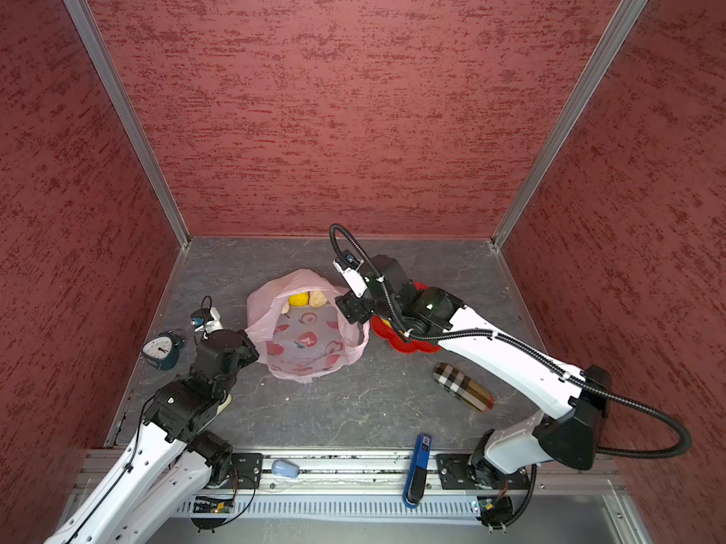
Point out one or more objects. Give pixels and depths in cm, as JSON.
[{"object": "green alarm clock", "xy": [161, 350], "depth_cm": 89.9}, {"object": "plaid glasses case", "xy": [474, 394], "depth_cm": 84.2}, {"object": "blue black handheld device", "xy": [424, 441], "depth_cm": 76.7}]
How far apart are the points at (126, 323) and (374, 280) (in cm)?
75.6
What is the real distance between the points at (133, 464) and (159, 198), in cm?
87.2
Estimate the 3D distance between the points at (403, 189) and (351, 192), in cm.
17.3
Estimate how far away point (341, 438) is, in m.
0.806
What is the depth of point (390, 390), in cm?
88.3
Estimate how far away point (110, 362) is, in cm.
85.4
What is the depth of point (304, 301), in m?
1.008
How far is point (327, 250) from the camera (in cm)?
120.9
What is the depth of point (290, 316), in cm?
101.4
